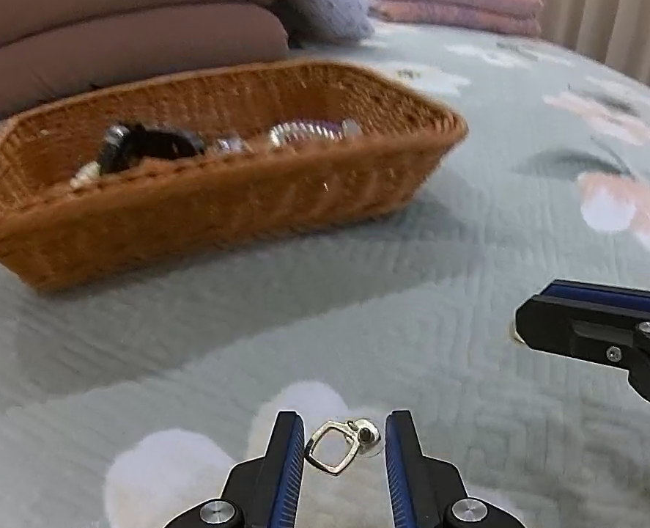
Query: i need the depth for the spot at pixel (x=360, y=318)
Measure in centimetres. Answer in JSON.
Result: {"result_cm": 20.3}
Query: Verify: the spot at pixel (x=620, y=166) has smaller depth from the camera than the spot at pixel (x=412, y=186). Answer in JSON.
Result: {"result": false}
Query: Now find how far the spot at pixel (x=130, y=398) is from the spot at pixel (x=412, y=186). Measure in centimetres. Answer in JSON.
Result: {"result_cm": 18.8}
